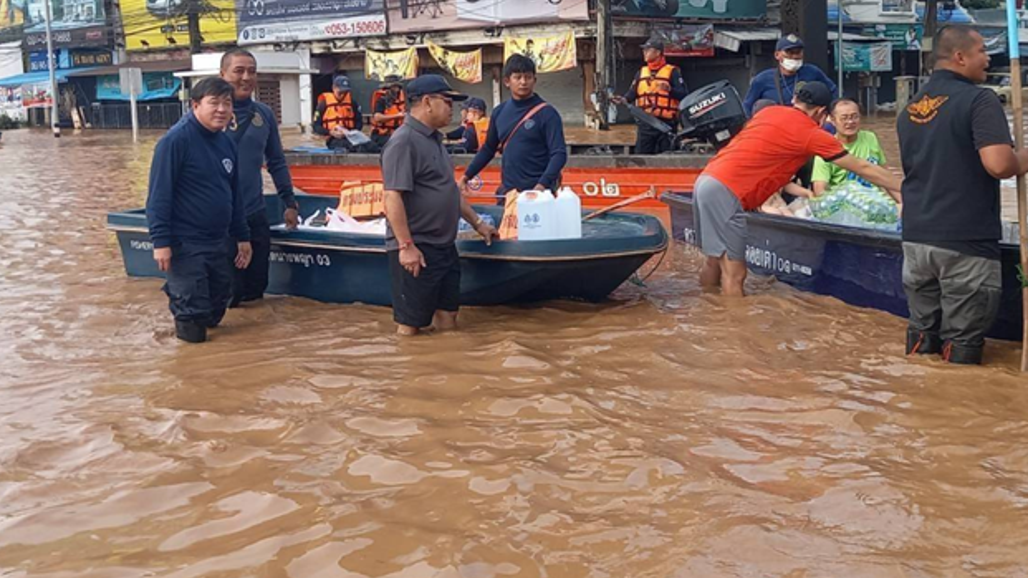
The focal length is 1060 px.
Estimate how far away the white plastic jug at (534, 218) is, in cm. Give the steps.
Edge pixels: (536, 190), (536, 240)
Physical size: about 32.3 cm
Apparent size = 240 - 190 = 50 px
Distance from the camera = focal length * physical size / apparent size = 1060 * 32.3 / 50 = 684.8 cm
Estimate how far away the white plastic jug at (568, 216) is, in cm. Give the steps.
Edge pixels: (566, 186), (570, 239)
Physical size: about 34.0 cm
Apparent size = sqrt((570 - 566)^2 + (239 - 186)^2) = 53 px
Distance from the camera = focal length * physical size / apparent size = 1060 * 34.0 / 53 = 680.0 cm
